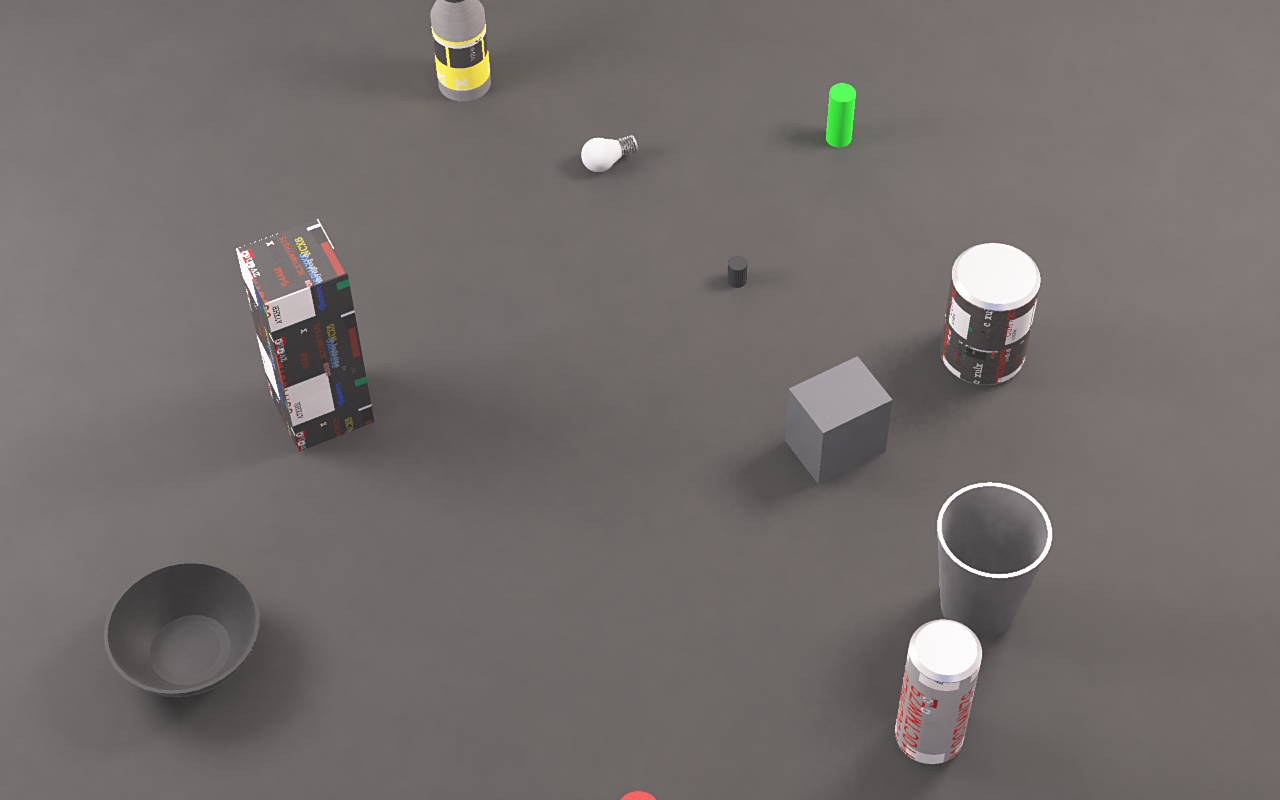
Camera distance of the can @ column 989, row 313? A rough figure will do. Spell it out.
one hundred eighty-four centimetres

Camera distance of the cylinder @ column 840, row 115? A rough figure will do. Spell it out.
two hundred six centimetres

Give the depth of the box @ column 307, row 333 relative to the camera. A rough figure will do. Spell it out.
one hundred seventy-eight centimetres

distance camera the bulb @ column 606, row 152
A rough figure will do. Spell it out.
two hundred six centimetres

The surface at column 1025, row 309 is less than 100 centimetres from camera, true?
no

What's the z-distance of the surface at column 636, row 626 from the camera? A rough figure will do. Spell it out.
one hundred seventy-eight centimetres

